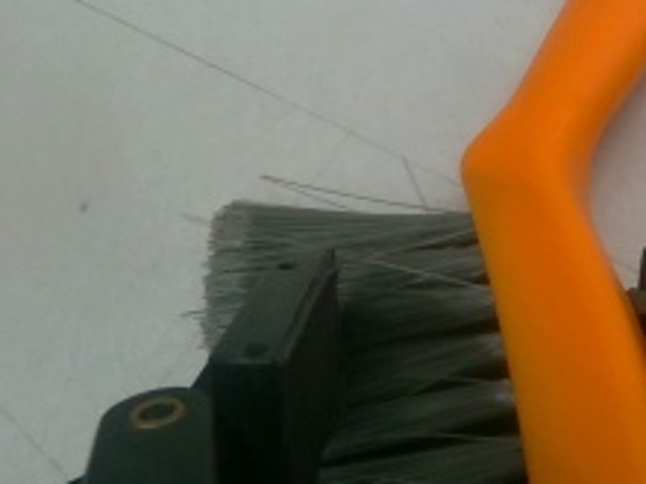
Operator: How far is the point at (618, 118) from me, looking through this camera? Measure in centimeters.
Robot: 12.2 centimeters.
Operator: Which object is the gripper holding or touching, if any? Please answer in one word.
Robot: Brush
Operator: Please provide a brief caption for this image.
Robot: Gripper at an orange brush with grey bristles
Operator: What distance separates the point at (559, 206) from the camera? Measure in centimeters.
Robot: 8.8 centimeters.
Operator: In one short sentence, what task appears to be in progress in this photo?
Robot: The gripper appears to be picking up or handling a brush.
